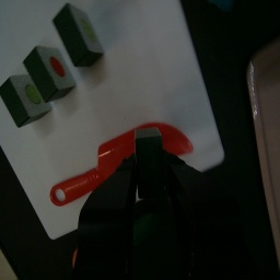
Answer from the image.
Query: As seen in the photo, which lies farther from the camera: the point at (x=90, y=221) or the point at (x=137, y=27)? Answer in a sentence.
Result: The point at (x=137, y=27) is further away.
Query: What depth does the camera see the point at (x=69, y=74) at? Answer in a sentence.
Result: I'd estimate 20 cm.
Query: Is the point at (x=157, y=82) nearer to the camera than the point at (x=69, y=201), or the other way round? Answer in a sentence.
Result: The point at (x=157, y=82) is nearer.
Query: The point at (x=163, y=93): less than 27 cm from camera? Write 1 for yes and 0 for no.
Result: 1
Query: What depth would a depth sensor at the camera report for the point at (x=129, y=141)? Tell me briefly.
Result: About 21 cm from the camera.
